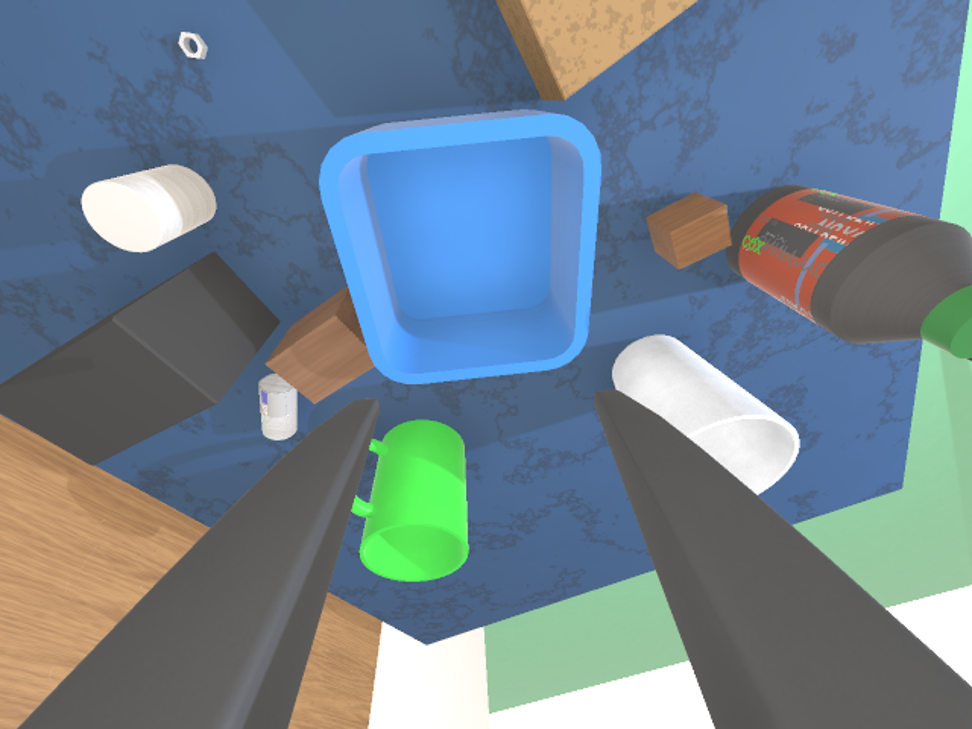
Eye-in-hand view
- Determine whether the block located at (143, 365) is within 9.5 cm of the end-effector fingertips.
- No.
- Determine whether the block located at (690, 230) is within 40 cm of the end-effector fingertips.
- Yes.
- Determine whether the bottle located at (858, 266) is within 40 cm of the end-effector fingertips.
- Yes.
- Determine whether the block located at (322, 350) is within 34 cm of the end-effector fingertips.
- Yes.
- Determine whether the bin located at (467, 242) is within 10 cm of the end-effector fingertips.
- No.
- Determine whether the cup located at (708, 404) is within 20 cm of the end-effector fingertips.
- Yes.
